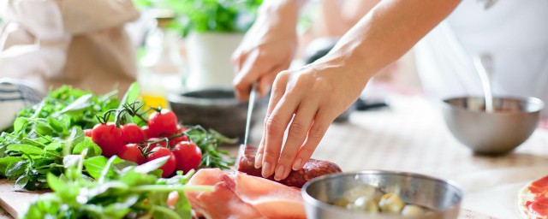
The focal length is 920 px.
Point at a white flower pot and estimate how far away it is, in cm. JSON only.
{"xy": [211, 59], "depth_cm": 183.7}
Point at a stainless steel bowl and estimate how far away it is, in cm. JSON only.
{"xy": [492, 123], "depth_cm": 135.9}
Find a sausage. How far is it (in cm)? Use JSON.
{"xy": [294, 175], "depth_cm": 108.6}
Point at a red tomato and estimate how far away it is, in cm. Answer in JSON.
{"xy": [108, 139], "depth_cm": 112.2}
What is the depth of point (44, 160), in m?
1.111
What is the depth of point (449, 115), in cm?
140.1
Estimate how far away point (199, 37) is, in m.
1.831
